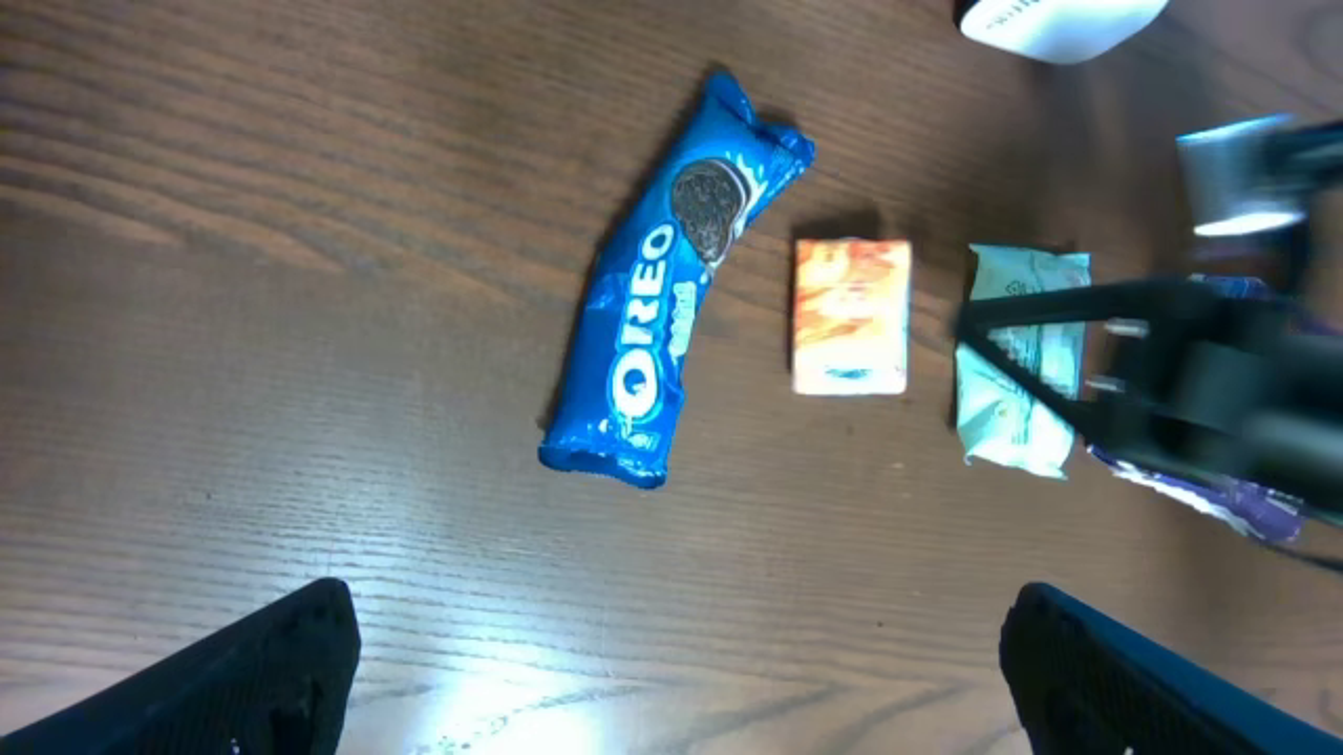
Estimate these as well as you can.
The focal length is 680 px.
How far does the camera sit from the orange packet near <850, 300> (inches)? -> I'd estimate 13.0 in.
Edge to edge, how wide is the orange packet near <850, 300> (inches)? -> Just about 2.2 in.
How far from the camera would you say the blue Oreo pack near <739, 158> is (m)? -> Somewhere near 0.302 m.
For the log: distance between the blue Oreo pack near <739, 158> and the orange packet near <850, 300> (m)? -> Approximately 0.087 m.
